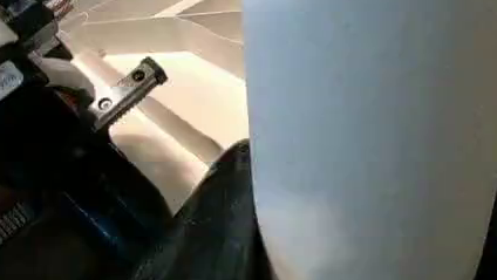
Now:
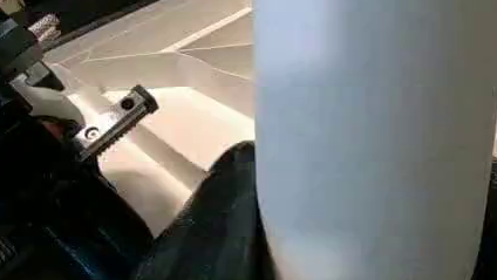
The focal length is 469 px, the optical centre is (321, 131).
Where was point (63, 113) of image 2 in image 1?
[75, 82]
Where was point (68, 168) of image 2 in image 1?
[84, 138]
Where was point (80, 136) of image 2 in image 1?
[93, 107]
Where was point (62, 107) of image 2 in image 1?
[74, 77]
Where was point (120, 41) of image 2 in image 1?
[117, 3]
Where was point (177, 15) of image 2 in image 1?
out of view
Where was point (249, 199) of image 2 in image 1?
on the gripper
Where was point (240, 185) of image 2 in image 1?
on the gripper
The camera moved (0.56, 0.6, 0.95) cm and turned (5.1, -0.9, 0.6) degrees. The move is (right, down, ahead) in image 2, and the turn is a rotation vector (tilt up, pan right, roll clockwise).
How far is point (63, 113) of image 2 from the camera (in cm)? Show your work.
In image 1: (75, 82)
Lens distortion: small
Corrected for the turn = (75, 82) rotated by (-5.1, 0.9, -0.6) degrees = (85, 127)
Shift in x = 85 - 63 = 22 px
Pixels from centre = 85 - 321 = -236 px
Depth = (focal length × move right - pixels from centre × move ahead) / shift = (469 × 0.56 - (-236) × 0.95) / 22 = (262.64 - (-224.2)) / 22 = 486.84 / 22 = 22.1 cm
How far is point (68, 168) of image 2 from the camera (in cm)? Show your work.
In image 1: (84, 138)
Lens distortion: small
Corrected for the turn = (84, 138) rotated by (-5.1, 0.9, -0.6) degrees = (92, 182)
Shift in x = 92 - 68 = 24 px
Pixels from centre = 92 - 321 = -229 px
Depth = (focal length × move right - pixels from centre × move ahead) / shift = (469 × 0.56 - (-229) × 0.95) / 24 = (262.64 - (-217.55)) / 24 = 480.19 / 24 = 20.0 cm
